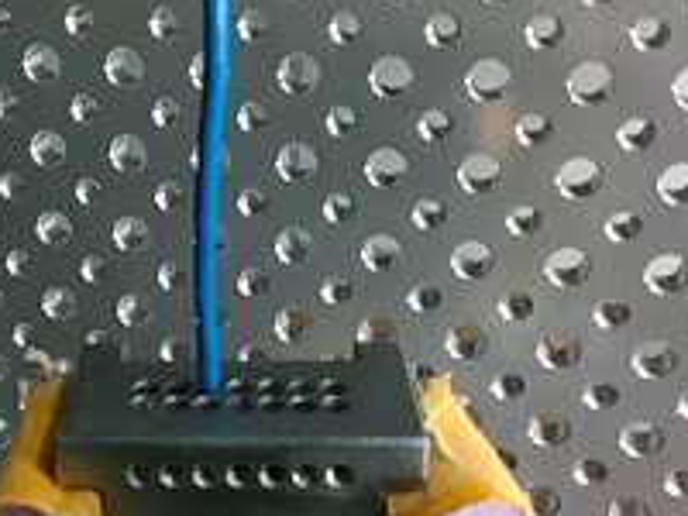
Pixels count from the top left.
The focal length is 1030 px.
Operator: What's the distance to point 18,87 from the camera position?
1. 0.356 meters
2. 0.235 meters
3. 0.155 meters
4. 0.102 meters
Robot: 2.
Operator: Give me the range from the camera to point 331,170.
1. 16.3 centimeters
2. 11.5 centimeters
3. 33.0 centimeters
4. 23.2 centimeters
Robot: 4.
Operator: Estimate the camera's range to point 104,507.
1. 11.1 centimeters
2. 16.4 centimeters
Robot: 1.
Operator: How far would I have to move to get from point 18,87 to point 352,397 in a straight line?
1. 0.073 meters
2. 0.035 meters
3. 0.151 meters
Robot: 3.
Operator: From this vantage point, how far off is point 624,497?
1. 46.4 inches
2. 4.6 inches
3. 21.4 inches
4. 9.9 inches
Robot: 4.
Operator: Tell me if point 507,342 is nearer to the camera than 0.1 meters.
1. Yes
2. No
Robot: 2.
